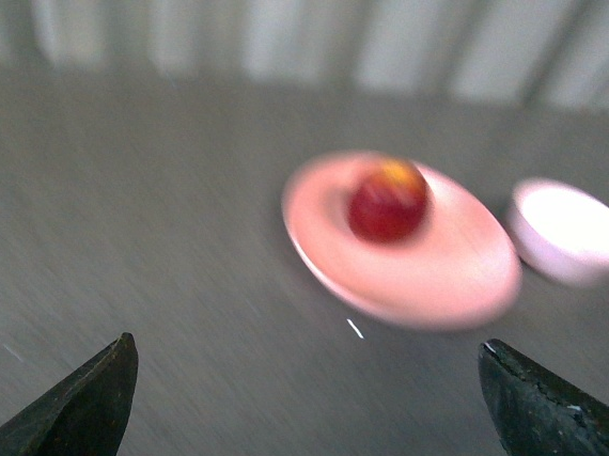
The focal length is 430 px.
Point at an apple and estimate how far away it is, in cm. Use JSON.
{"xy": [389, 202], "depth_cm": 37.4}
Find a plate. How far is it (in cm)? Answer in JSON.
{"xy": [451, 277], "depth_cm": 40.0}
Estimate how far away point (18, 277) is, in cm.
33.8
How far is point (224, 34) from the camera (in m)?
0.63
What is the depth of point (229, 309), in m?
0.34
